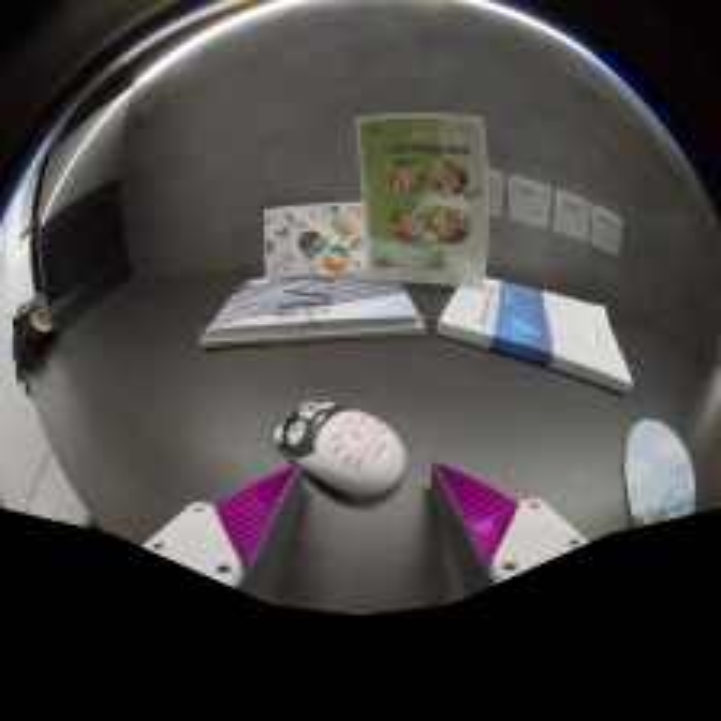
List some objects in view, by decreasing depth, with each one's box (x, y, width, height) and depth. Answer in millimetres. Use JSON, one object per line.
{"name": "white blue book", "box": [200, 274, 225, 74], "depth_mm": 406}
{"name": "white wall socket", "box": [489, 171, 16, 45], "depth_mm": 400}
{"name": "white wall socket", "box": [509, 177, 41, 52], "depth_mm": 400}
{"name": "white wall socket", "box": [554, 193, 38, 48], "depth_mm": 383}
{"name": "green menu sign", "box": [357, 116, 132, 170], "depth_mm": 381}
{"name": "white blue book", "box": [438, 277, 196, 116], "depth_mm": 328}
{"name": "white computer mouse", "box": [274, 402, 132, 94], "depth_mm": 178}

